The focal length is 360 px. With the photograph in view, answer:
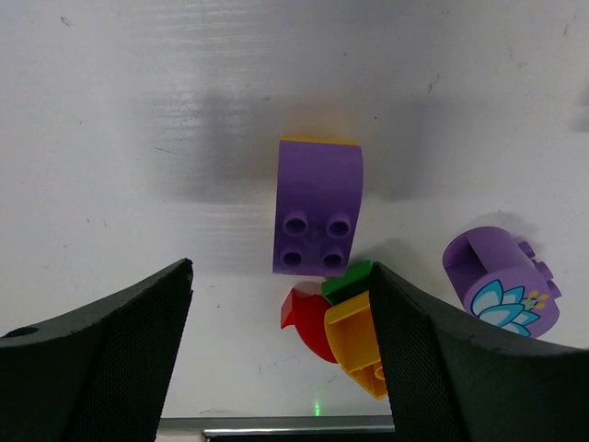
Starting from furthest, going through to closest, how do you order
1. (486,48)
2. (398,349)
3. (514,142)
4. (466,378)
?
(514,142) → (486,48) → (398,349) → (466,378)

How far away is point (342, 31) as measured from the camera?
0.133 meters

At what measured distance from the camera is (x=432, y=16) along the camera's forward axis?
0.424ft

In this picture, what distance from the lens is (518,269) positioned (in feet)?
0.534

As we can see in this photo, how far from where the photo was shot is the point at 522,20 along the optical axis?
5.13 inches

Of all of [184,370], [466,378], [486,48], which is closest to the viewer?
[466,378]

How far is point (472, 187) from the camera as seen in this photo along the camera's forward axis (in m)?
0.172

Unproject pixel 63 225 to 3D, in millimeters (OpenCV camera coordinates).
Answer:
(-120, 1, 186)

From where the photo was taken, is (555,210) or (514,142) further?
(555,210)

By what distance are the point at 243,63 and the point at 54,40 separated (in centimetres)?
7.1

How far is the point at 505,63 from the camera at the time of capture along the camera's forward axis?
0.139 meters

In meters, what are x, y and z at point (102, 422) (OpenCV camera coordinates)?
(-0.043, 0.045, 0.081)

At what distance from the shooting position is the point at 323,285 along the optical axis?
0.656ft

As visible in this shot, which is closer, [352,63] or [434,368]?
[434,368]

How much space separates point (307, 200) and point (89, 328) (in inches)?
3.12

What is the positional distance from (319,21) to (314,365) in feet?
0.719

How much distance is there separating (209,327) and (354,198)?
150mm

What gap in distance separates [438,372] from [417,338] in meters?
0.014

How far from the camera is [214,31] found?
13.3 centimetres

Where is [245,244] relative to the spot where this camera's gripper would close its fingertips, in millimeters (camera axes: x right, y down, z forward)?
(-20, -6, 44)

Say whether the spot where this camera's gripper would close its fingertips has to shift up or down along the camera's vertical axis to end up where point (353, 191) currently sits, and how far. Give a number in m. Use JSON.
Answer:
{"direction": "up", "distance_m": 0.029}

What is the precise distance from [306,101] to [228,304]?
132 mm

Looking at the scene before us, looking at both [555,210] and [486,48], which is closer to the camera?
[486,48]

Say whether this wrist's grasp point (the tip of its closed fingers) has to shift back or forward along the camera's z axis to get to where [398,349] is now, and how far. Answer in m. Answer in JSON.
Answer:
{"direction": "back", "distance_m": 0.043}

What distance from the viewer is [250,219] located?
0.183 meters

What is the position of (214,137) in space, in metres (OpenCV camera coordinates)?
(-0.034, -0.037, 0.157)

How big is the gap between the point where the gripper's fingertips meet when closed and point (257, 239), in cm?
4.5
